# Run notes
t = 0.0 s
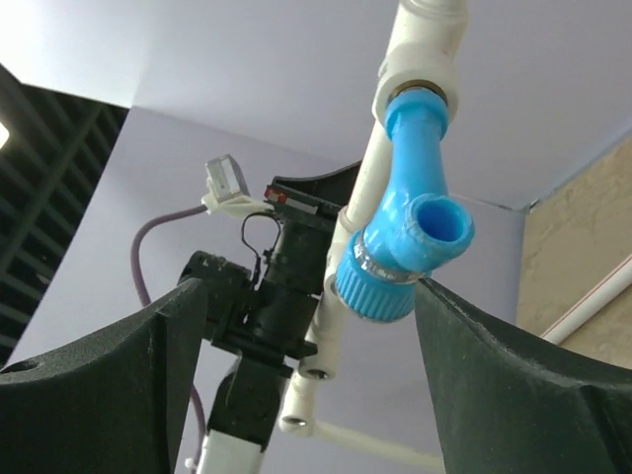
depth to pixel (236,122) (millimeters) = 926
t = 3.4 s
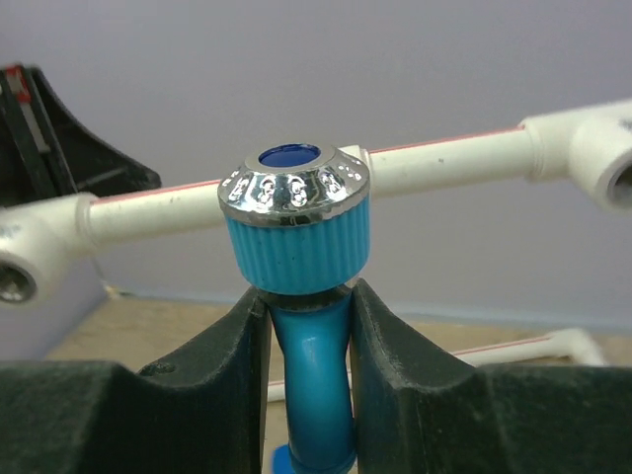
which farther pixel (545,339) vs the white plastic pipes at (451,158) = pixel (545,339)
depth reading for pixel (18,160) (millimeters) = 248
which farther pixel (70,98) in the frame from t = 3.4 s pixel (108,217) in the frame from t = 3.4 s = pixel (70,98) in the frame from t = 3.4 s
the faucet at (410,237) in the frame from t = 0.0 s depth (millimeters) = 121
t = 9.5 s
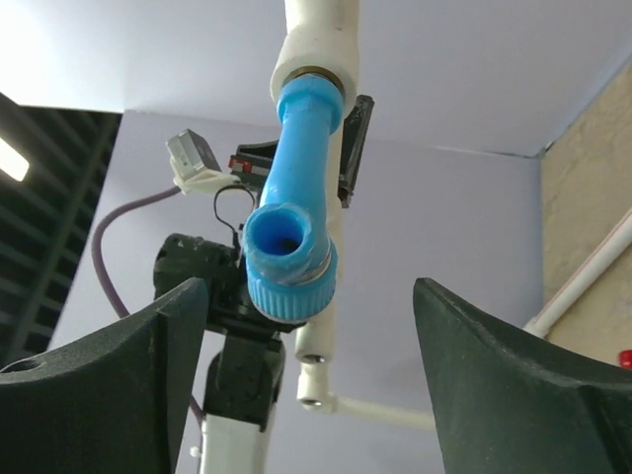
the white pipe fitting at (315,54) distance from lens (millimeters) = 176
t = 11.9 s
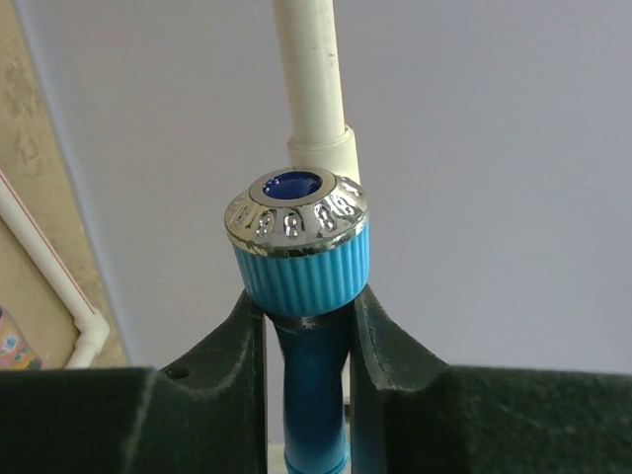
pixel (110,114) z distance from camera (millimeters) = 589
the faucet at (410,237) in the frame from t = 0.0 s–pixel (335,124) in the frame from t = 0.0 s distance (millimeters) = 761
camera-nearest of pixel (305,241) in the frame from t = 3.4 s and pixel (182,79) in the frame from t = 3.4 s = pixel (305,241) in the frame from t = 3.4 s
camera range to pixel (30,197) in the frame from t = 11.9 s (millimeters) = 514
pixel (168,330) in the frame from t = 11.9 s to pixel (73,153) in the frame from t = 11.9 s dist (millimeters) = 305
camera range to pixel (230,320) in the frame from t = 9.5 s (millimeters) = 360
